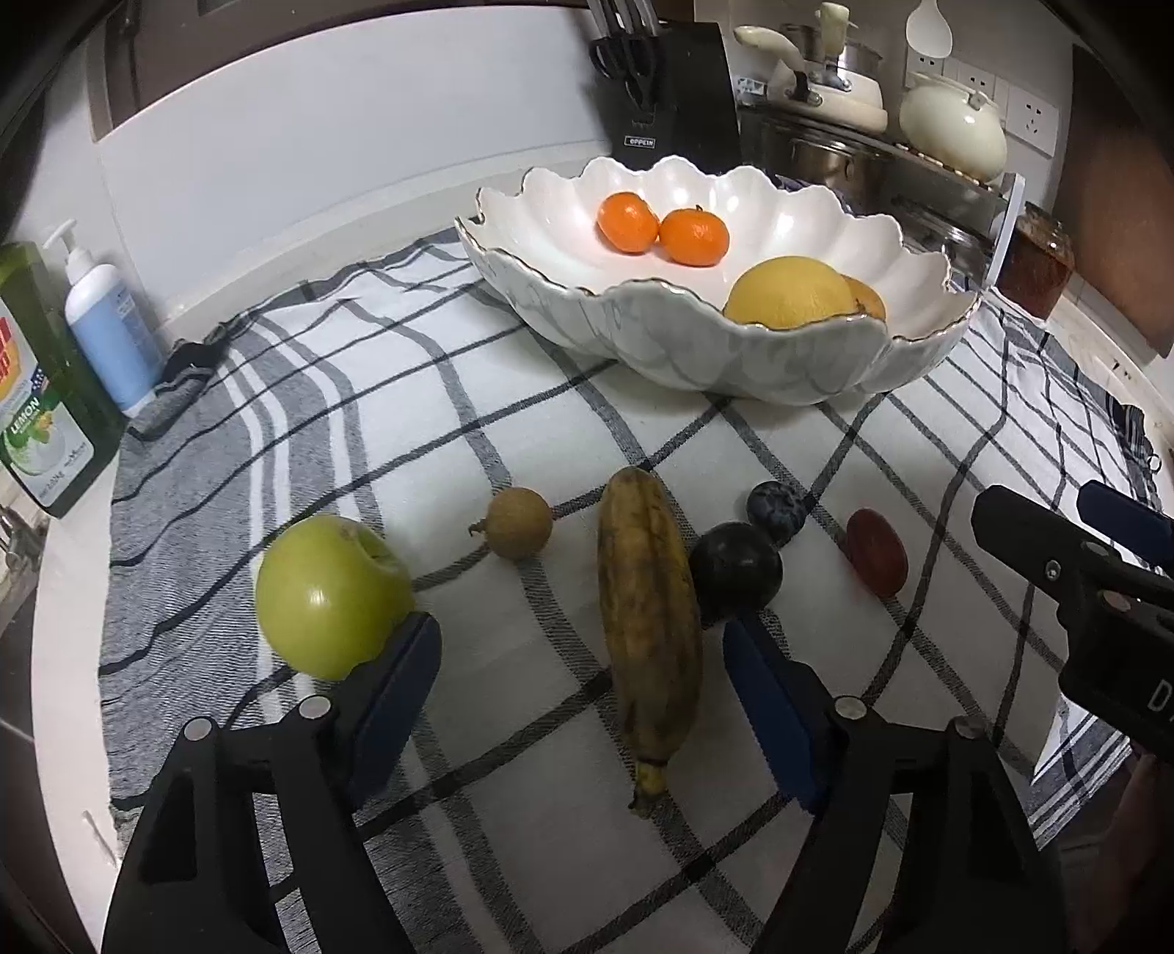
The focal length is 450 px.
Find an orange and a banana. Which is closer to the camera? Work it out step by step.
Orange: at (625, 220), depth: about 25.9 cm
Banana: at (646, 584), depth: about 11.1 cm
Comparison: 11.1 < 25.9
Answer: banana
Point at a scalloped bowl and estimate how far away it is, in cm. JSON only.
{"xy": [650, 312], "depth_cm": 12.8}
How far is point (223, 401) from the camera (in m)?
0.224
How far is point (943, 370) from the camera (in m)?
0.219
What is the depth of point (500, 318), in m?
0.249
